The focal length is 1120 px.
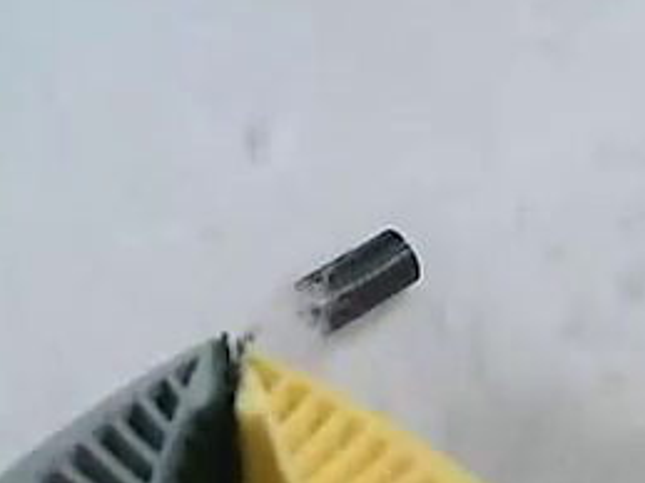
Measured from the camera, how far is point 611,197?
1.215 feet

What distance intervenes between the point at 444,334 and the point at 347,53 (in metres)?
0.134

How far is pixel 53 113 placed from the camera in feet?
1.348

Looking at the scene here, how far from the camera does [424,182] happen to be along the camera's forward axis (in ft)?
1.242

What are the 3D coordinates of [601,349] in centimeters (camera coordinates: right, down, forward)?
(8.1, 3.1, 33.2)

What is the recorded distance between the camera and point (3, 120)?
0.409m

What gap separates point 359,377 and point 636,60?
0.171 metres

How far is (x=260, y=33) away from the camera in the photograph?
0.435 metres

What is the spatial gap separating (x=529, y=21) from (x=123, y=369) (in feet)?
0.686

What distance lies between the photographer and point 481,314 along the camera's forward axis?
34.2 cm

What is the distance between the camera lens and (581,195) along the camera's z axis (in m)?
0.372

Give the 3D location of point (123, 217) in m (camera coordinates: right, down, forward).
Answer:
(-0.066, -0.008, 0.375)

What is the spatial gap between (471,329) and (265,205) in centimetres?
8.3

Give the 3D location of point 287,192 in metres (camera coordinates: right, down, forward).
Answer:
(-0.012, -0.016, 0.379)

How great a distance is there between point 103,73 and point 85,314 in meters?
0.115

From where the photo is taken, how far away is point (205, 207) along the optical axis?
377mm

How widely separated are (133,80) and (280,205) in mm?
88

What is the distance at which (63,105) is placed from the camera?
1.357ft
